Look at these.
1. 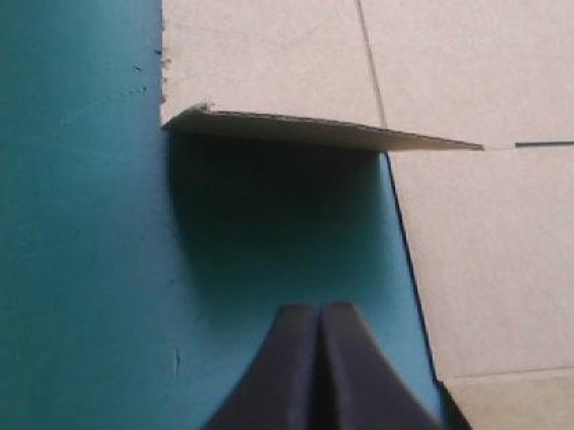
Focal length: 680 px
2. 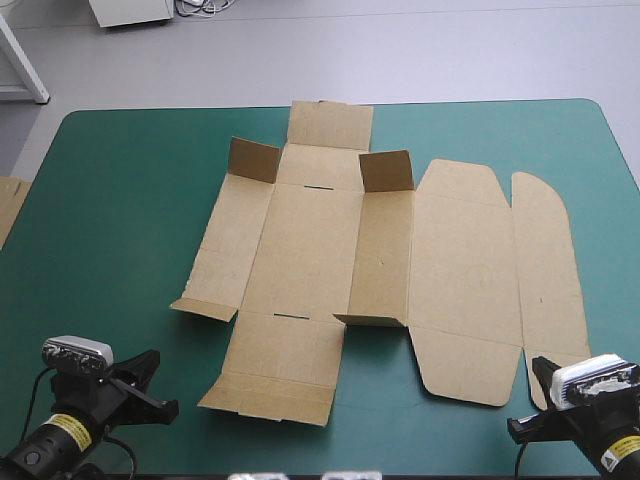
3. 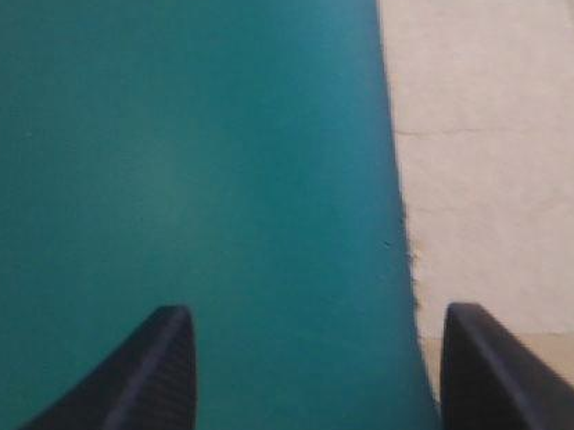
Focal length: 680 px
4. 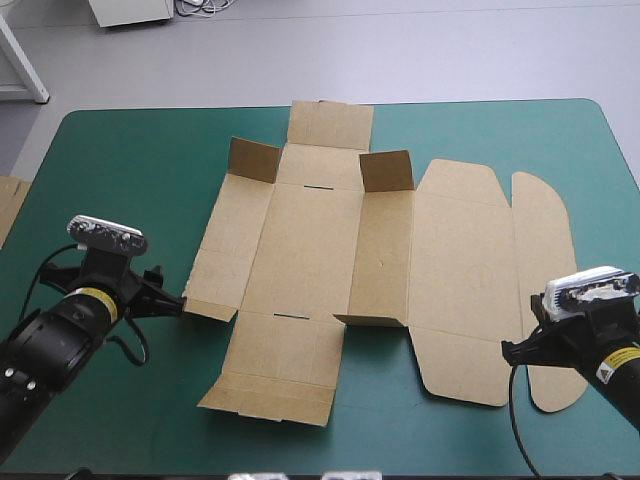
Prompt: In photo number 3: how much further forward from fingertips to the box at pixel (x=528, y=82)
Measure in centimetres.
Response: 22.4 centimetres

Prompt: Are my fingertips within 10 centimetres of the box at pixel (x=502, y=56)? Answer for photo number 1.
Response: no

